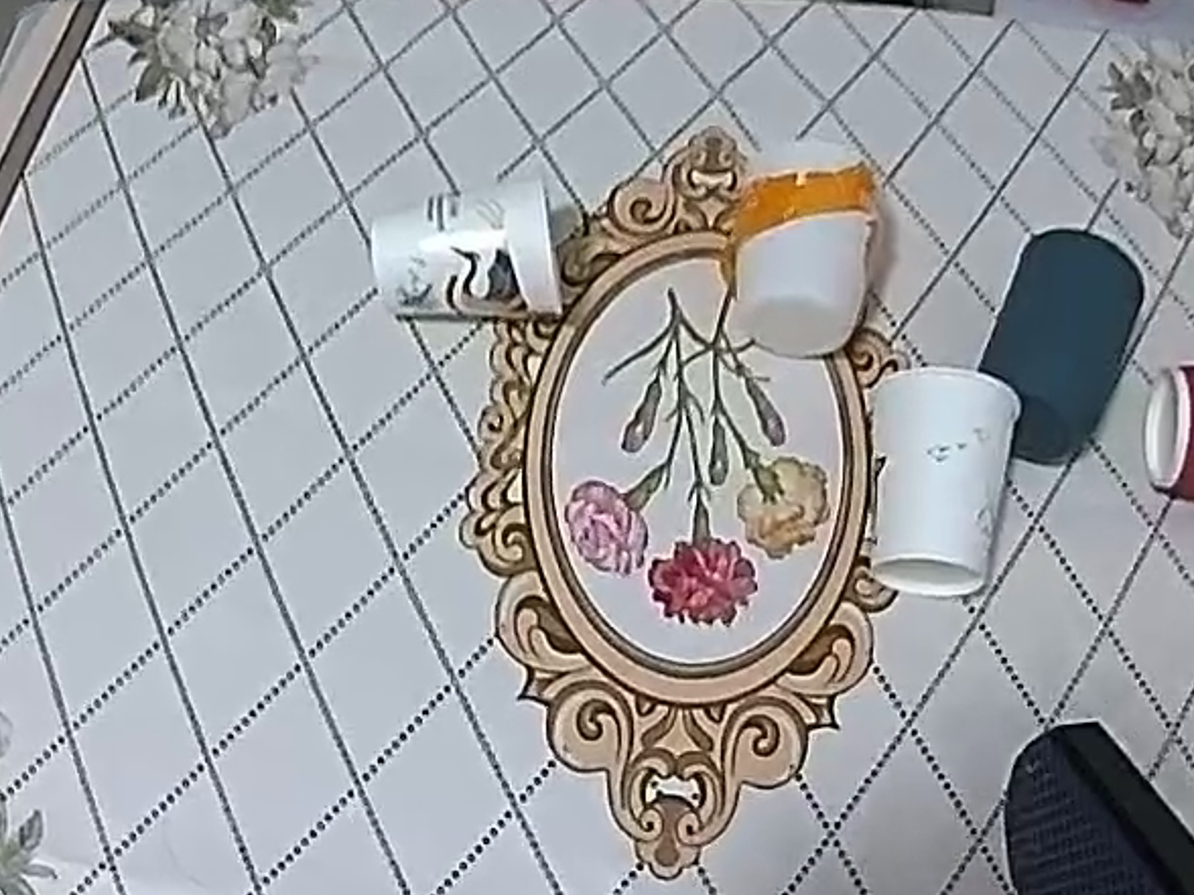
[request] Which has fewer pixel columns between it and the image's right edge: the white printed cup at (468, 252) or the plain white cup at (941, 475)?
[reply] the plain white cup
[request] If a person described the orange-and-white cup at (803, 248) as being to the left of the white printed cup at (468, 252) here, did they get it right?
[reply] no
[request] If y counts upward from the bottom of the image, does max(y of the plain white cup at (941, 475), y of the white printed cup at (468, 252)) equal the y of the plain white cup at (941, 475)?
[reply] no
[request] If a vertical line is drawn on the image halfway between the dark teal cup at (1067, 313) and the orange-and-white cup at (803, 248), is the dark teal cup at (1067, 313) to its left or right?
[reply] right
